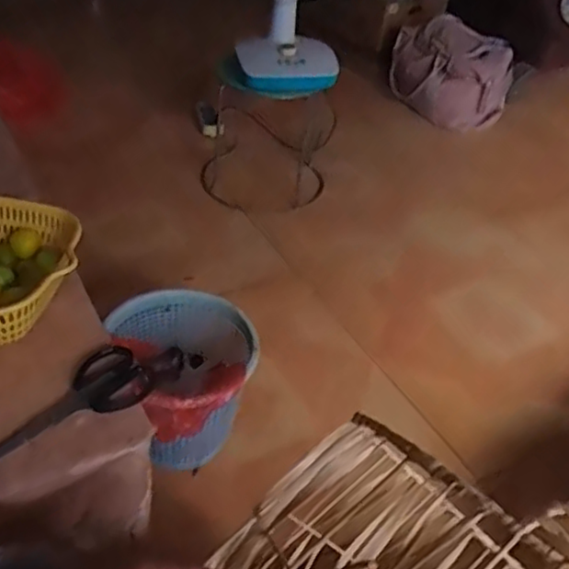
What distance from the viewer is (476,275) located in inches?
58.12

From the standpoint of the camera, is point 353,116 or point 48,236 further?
point 353,116

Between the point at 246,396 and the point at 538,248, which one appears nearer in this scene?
the point at 246,396

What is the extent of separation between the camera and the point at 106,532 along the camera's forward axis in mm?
626

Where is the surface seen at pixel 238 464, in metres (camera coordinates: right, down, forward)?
(-0.080, 0.307, 1.130)

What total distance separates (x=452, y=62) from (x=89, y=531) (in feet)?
5.83

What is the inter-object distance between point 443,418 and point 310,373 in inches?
10.31

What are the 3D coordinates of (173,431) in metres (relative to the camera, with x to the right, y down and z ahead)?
(-0.160, 0.210, 0.934)

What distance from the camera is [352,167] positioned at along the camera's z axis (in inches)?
70.34

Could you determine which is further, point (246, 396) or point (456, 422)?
point (456, 422)

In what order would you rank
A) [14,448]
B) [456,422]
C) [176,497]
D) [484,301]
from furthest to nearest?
[484,301], [456,422], [176,497], [14,448]

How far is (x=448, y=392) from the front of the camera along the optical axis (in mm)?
1311

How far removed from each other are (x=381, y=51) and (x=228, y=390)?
1616mm

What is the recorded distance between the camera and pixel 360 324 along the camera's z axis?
4.501 feet

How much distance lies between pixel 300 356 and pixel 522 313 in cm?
46.1

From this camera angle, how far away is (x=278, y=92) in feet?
4.77

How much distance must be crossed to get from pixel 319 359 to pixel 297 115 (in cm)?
71.9

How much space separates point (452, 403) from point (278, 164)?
30.70 inches

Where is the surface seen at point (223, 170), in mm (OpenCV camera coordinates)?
(-162, -302, 1723)

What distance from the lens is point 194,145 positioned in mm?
1836

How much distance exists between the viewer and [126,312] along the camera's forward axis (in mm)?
1055

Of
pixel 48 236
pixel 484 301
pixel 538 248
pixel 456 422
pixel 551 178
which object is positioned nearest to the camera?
pixel 48 236

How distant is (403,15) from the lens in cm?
220.3
